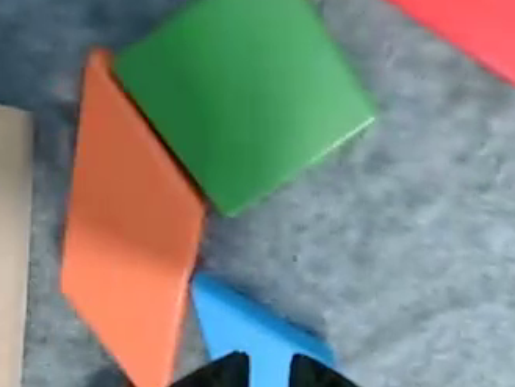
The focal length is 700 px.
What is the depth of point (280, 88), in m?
0.125
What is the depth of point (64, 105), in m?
0.136
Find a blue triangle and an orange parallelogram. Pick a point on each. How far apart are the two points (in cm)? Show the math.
Blue triangle: at (248, 321), depth ≈ 14.0 cm
Orange parallelogram: at (133, 235), depth ≈ 13.6 cm
Difference in the image plane ≈ 2.8 cm
Depth difference = 14.0 − 13.6 = 0.4 cm
Straight-line distance = √(difference in the image plane² + depth difference²) = √(2.8² + 0.4²) = 2.8 cm
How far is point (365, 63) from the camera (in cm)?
13.3
